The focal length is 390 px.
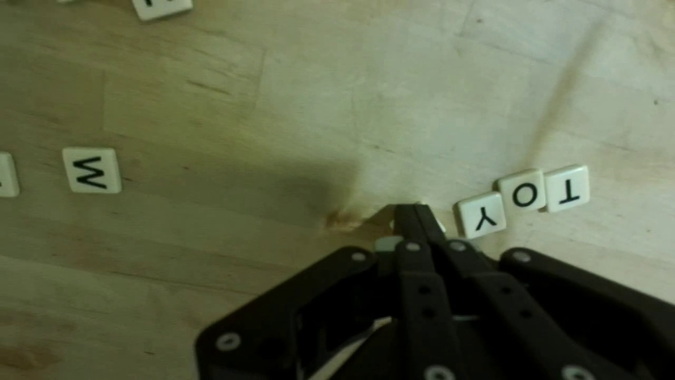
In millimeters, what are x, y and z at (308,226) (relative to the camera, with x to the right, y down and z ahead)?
(-14, 16, 175)

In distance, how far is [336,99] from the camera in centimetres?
15.2

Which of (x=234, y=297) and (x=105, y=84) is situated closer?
(x=105, y=84)

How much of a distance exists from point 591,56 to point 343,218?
11.8 centimetres

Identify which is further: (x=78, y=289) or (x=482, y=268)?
(x=78, y=289)

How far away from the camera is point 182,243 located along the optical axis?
6.91 inches

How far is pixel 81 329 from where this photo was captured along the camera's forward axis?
19.2cm

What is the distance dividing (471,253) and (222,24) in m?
0.12

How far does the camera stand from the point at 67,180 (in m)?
0.16

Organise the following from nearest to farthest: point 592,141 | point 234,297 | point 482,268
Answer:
1. point 482,268
2. point 592,141
3. point 234,297

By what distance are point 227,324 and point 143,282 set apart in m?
0.11

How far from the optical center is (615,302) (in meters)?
0.10

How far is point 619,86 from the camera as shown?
15.5 centimetres

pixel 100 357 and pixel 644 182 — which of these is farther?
pixel 100 357

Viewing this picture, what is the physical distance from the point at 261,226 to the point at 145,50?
0.08 m

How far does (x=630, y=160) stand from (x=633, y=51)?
0.05 m

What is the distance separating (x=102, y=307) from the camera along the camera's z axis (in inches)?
7.39

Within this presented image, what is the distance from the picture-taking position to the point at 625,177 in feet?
0.56

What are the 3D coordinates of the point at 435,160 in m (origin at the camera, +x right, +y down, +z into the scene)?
(0.041, -0.013, 0.165)

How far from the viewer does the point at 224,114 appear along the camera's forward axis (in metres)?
0.15

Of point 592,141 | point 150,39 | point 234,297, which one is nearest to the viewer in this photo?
point 150,39

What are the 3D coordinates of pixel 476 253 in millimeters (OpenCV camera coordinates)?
(44, 20, 125)

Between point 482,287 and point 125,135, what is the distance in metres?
0.14
